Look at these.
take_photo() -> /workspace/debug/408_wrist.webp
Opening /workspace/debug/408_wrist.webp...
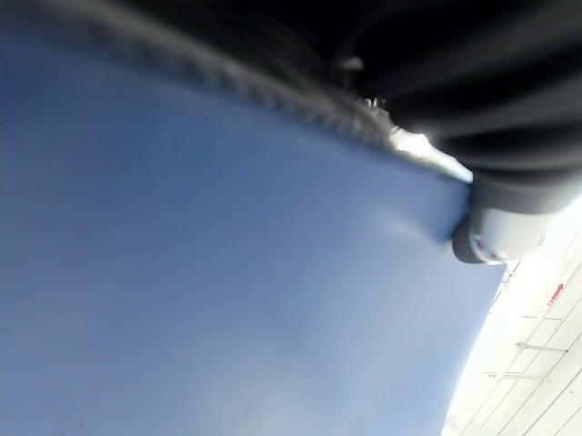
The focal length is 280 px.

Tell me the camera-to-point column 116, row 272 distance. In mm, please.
51 millimeters.
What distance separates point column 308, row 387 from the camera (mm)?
90 millimeters.
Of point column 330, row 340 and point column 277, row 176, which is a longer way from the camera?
Point column 330, row 340.
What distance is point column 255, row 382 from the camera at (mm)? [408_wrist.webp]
76 millimeters.
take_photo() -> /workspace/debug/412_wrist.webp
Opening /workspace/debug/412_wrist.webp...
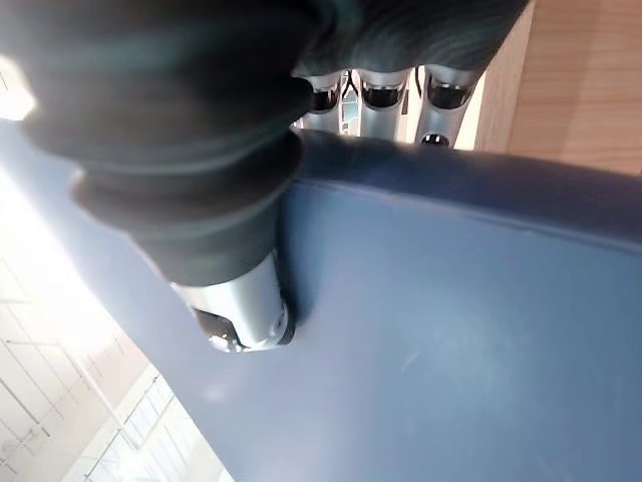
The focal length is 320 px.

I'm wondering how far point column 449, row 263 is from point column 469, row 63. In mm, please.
55 millimeters.
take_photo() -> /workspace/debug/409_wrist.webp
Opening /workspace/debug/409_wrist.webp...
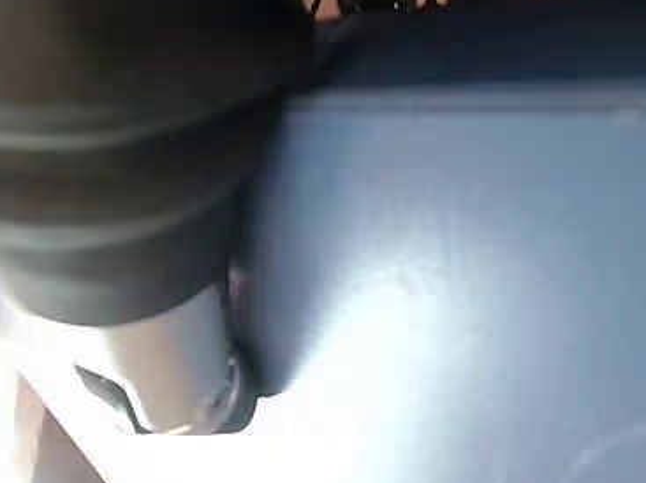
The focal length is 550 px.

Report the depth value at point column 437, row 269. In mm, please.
60 millimeters.
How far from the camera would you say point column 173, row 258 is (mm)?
71 millimeters.
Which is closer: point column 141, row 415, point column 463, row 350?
Point column 463, row 350.
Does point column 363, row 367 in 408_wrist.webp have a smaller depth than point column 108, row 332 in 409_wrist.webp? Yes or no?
No.
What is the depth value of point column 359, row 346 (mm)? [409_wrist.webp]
71 millimeters.
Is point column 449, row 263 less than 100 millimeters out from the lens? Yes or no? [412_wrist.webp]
Yes.
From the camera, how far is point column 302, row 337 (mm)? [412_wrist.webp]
103 millimeters.
